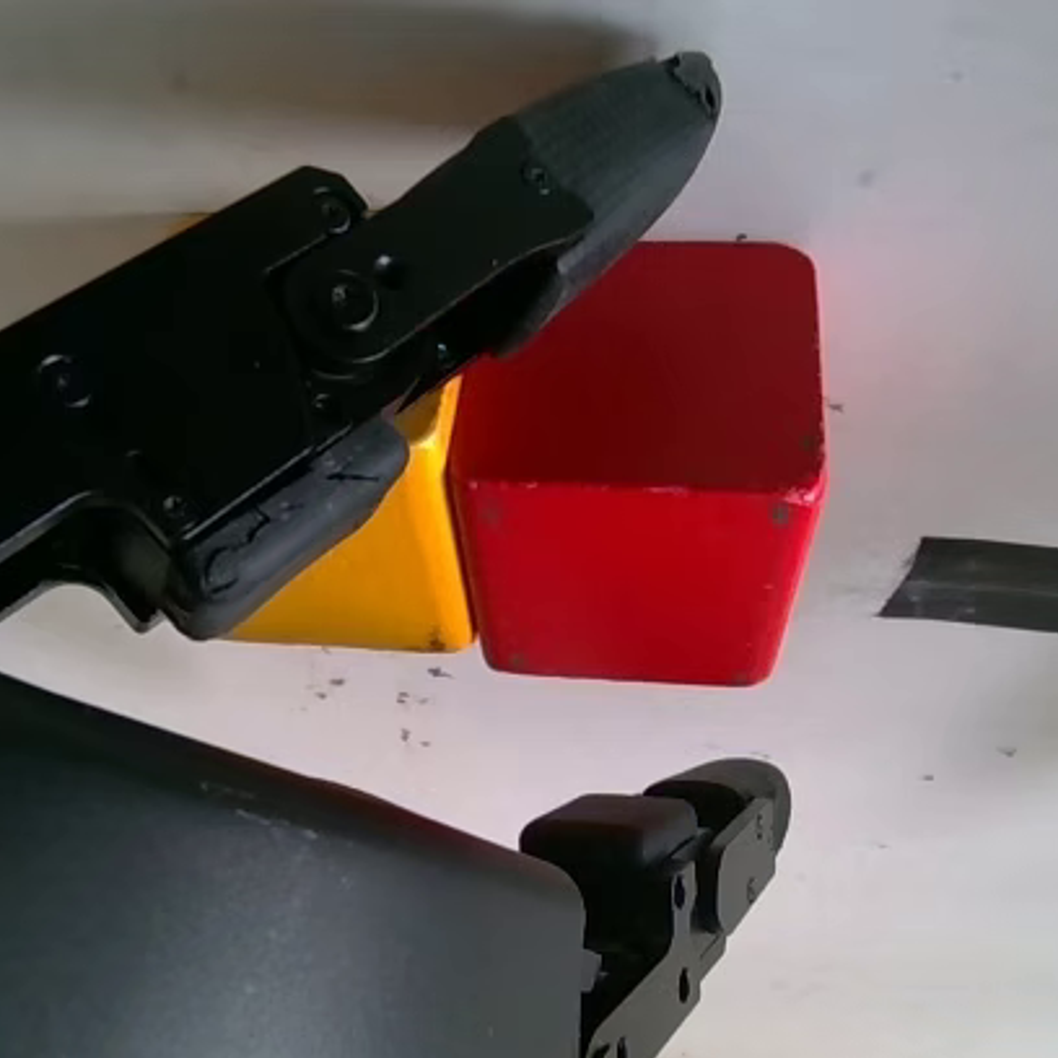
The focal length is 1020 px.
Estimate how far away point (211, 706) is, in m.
0.297
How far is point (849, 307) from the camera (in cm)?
15.8
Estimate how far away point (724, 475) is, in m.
0.127
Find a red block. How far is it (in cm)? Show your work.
Location: (646, 496)
Edges: (449, 464), (825, 464)
Size in the image = 825 - 449 = 376 px
Physical size ~ 4.7 cm
Distance from the camera = focal length * physical size / size in the image = 1020 * 4.7 / 376 = 12.8 cm
